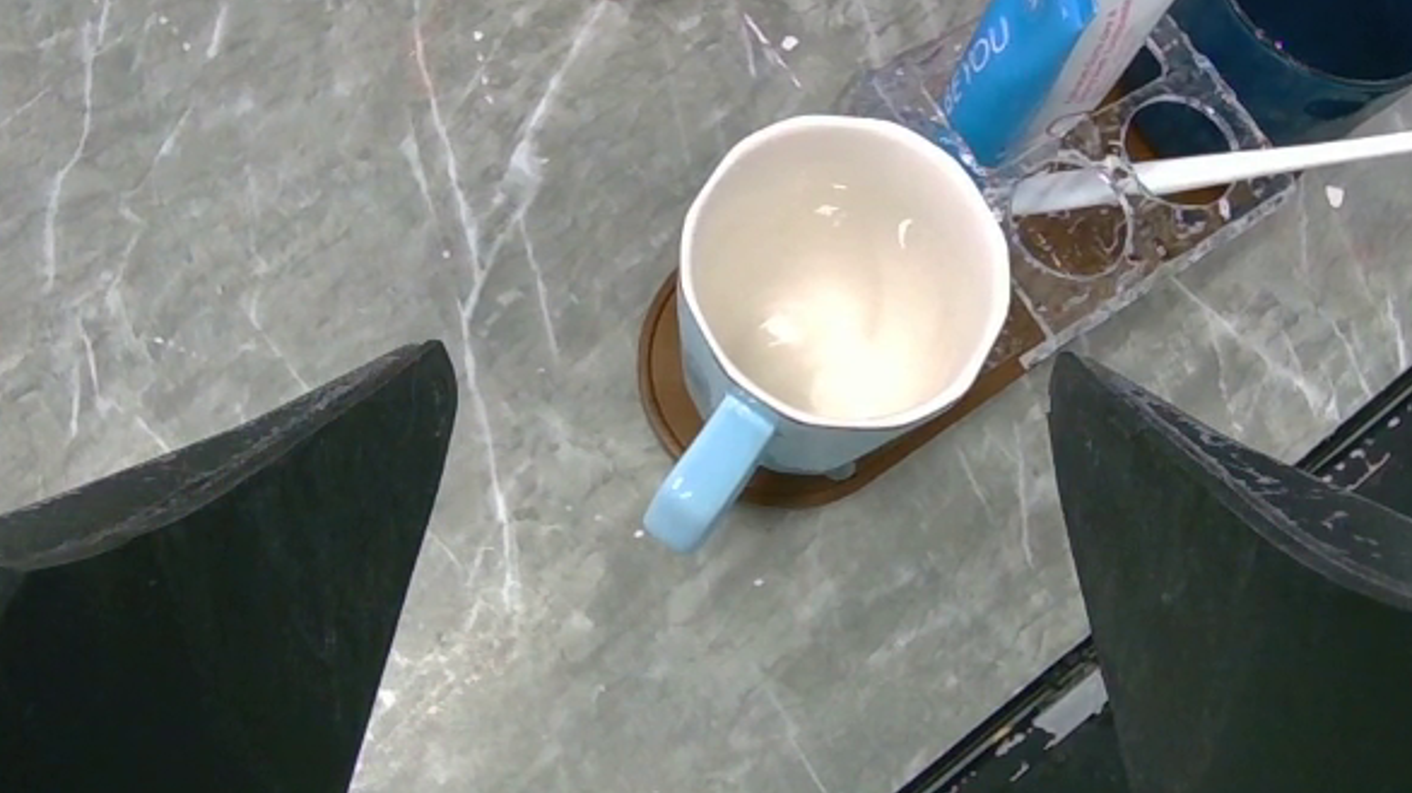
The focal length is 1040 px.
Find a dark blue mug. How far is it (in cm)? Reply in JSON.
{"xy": [1328, 8], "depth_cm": 39.6}
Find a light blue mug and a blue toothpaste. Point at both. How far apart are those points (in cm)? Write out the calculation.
Light blue mug: pixel (846, 280), depth ≈ 29.3 cm
Blue toothpaste: pixel (1044, 1), depth ≈ 26.6 cm
Gap in the image plane ≈ 8.8 cm
Depth gap = 29.3 - 26.6 = 2.7 cm
Total distance = √(gap in the image plane² + depth gap²) = √(8.8² + 2.7²) = 9.2 cm
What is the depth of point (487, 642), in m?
0.342
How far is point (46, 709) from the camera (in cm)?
6.9
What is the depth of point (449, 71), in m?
0.417
